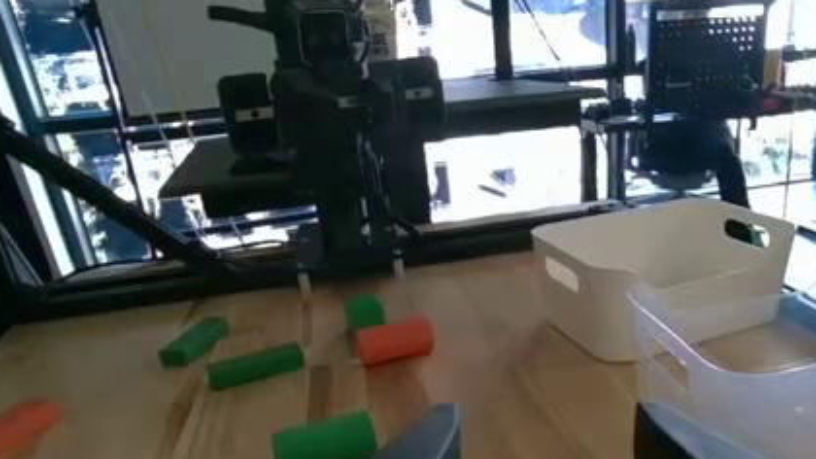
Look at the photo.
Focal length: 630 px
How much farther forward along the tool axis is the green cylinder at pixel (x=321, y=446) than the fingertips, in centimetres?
23.8 centimetres.

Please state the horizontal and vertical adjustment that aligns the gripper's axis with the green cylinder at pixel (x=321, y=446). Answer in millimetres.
Left 117 millimetres; down 153 millimetres.

